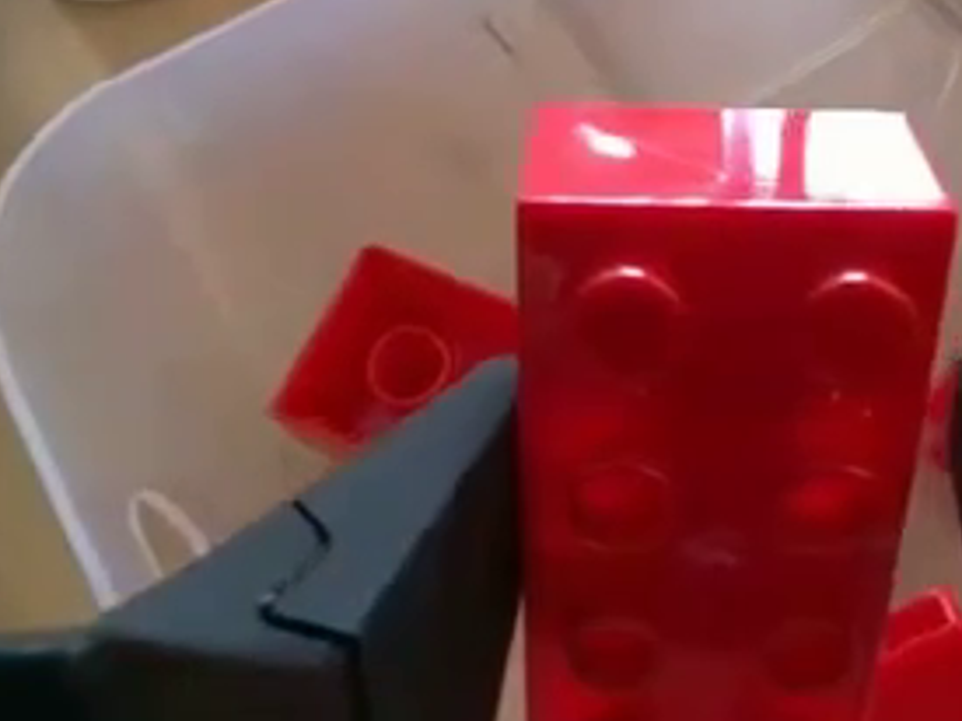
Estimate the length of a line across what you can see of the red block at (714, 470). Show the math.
Physical span ≈ 3.1 cm
Opposite edges: (522, 470), (914, 470)
Span in the image = 914 - 522 = 392 px
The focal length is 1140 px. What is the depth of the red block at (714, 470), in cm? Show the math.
Depth = focal length × physical span / span in the image = 1140 × 3.1 / 392 = 9.0 cm
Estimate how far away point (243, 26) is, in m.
0.144
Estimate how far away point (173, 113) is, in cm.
14.4
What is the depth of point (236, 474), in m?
0.198
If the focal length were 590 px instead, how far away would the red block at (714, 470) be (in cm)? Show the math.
Depth = focal length × physical span / span in the image = 590 × 3.1 / 392 = 4.7 cm
